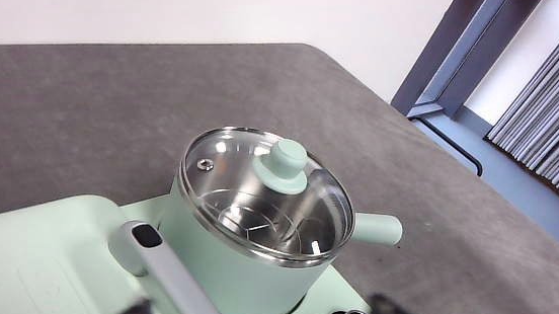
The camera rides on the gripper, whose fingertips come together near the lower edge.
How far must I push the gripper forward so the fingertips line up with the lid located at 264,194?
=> 0.250 m
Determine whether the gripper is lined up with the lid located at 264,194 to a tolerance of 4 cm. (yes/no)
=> no
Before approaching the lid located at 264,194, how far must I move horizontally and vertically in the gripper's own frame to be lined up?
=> 0.001 m to the right, 0.057 m down
